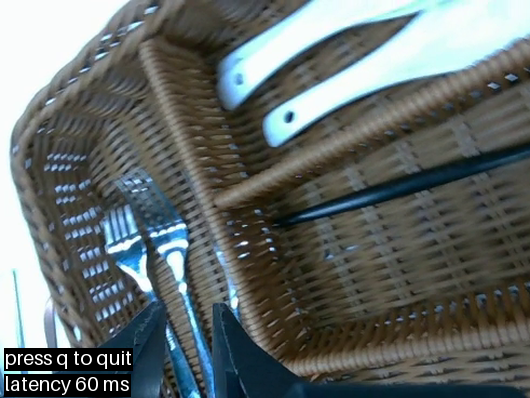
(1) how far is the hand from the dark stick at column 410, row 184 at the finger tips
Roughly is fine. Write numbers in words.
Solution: One hundred twenty-four millimetres.
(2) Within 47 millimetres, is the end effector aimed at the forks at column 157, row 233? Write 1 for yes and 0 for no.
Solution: 0
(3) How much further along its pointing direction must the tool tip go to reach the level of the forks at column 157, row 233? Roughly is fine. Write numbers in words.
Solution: One hundred six millimetres.
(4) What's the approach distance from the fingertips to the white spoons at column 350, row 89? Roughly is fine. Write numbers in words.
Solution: One hundred six millimetres.
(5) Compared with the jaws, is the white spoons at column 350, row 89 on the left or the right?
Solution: Right.
